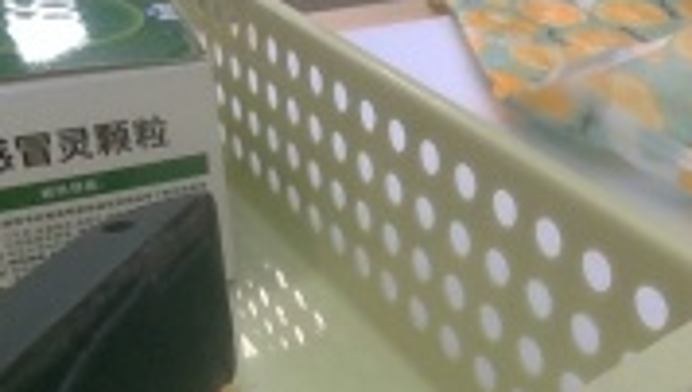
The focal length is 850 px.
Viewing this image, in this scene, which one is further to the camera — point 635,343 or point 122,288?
point 635,343

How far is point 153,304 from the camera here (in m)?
0.083

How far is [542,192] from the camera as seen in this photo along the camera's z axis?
0.177 metres

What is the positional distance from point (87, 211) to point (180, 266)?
0.177 m

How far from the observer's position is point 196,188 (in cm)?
26.4

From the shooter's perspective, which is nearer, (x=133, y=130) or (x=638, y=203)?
(x=133, y=130)

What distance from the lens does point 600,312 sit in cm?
16.7

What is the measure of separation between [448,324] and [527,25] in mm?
332

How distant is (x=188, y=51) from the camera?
0.253 m

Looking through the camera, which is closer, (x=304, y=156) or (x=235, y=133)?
(x=304, y=156)

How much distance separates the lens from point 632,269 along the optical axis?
15.6 cm

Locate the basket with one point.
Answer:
[487, 230]

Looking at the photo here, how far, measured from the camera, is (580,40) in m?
0.500

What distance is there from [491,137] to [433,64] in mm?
279

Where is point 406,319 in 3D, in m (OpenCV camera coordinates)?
(0.018, 0.035, 0.241)

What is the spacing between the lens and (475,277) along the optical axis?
205 mm

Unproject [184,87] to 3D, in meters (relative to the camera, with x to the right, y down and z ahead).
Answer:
(-0.043, -0.031, 0.250)

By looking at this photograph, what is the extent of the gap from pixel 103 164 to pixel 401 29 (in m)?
0.296
